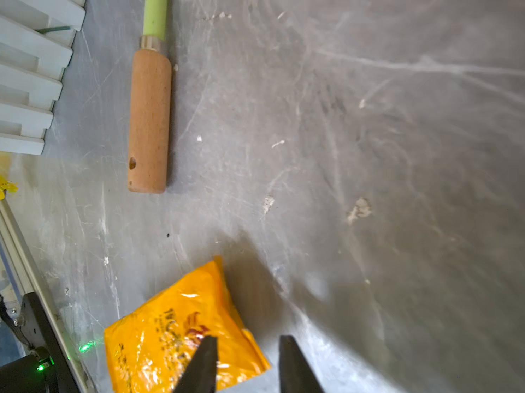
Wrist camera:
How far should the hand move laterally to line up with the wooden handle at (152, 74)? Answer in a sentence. To be in line with the wooden handle, the fingertips should slide 5.7 cm left.
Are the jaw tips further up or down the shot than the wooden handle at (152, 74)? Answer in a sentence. In the shot, the jaw tips appear further down.
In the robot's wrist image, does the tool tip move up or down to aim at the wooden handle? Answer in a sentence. To aim directly at the wooden handle, the end effector must shift, in its own camera frame, up.
